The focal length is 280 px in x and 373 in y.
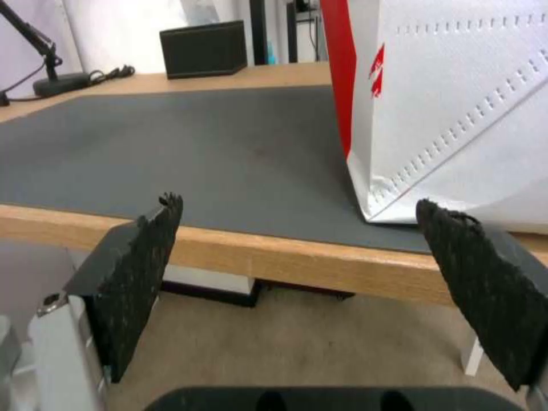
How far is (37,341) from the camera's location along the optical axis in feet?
0.20

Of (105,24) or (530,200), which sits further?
(105,24)

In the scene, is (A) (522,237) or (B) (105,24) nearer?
(A) (522,237)

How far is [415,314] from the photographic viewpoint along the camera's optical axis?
1095 millimetres

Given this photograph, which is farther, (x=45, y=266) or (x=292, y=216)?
(x=45, y=266)

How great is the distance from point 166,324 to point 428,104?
4.042 feet

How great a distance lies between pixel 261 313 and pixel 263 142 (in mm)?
917

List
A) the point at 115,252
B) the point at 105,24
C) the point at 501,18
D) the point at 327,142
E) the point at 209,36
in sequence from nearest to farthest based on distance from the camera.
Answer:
the point at 115,252 → the point at 501,18 → the point at 327,142 → the point at 209,36 → the point at 105,24

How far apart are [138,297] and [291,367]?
1.00 metres

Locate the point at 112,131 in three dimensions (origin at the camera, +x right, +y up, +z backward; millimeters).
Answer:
(-263, 88, -452)

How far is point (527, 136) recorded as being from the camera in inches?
6.76

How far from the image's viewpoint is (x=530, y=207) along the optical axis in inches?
7.21

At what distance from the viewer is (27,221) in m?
0.28

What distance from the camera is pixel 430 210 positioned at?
113mm

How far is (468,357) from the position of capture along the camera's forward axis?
0.91 meters

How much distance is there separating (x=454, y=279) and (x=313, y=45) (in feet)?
6.39

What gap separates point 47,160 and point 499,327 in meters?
0.49

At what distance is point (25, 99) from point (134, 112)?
510 mm

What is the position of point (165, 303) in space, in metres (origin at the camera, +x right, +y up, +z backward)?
(-0.500, -0.345, -1.281)

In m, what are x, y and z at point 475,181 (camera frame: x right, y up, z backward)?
(0.138, 0.012, -0.188)

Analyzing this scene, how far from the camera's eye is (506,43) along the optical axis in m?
0.16

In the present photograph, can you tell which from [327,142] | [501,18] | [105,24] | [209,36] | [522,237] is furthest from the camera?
[105,24]

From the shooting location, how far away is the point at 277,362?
1.01 m
